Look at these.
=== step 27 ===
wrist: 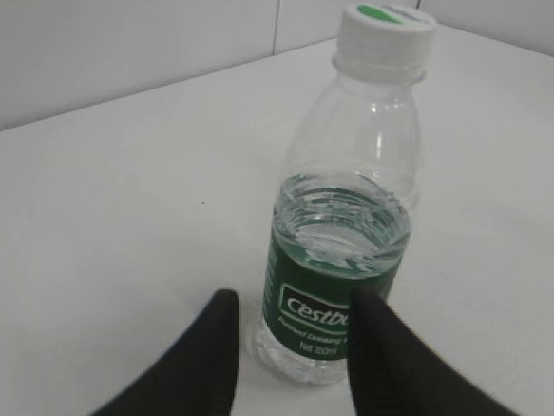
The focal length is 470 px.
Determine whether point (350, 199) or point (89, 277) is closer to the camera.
Point (350, 199) is closer.
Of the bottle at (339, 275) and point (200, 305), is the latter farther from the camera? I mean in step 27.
yes
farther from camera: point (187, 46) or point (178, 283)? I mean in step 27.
Point (187, 46), by depth.
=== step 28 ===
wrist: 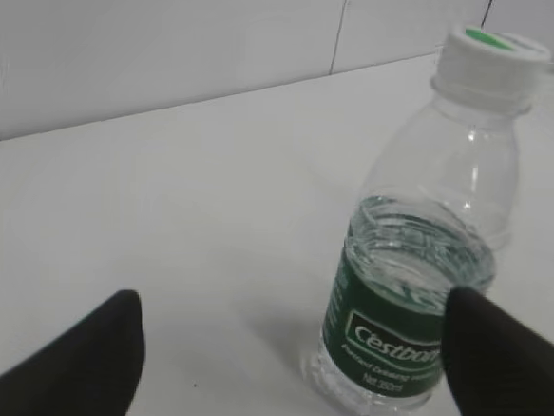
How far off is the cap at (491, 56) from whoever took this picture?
Looks like 13.4 centimeters.
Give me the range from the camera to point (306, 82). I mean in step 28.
Around 57.4 centimeters.
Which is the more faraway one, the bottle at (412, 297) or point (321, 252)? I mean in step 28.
Farther: point (321, 252)
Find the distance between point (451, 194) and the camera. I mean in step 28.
17.7 centimeters or so.
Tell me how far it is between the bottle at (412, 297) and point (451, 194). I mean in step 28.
That's roughly 4.2 centimeters.
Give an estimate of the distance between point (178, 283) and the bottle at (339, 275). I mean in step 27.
Roughly 12.2 centimeters in a straight line.
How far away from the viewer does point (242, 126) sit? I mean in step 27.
I'd estimate 44.5 centimeters.
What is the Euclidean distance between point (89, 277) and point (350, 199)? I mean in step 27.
Approximately 16.8 centimeters.
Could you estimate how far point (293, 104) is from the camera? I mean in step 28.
51.1 centimeters.
